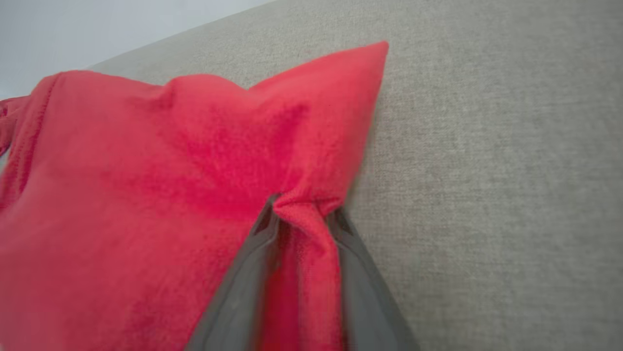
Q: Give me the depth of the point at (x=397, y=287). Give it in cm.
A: 8.2 centimetres
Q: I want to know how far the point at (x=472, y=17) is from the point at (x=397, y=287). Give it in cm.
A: 15.2 centimetres
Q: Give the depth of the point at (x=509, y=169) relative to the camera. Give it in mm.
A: 85 millimetres
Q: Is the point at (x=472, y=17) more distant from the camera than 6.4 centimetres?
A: yes
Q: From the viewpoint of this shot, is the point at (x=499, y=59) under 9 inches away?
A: yes
